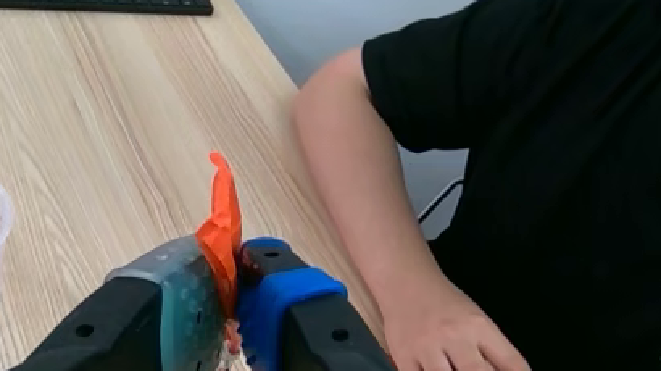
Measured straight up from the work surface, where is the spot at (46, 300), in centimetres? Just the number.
0.0
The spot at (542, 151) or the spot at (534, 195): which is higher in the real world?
spot at (542, 151)
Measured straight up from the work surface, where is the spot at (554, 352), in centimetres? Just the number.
0.0
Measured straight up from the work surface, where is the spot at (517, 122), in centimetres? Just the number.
13.9
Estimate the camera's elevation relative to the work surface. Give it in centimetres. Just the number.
40.8
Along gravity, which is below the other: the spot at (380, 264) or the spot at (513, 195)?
spot at (380, 264)
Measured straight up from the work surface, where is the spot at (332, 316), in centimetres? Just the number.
33.4
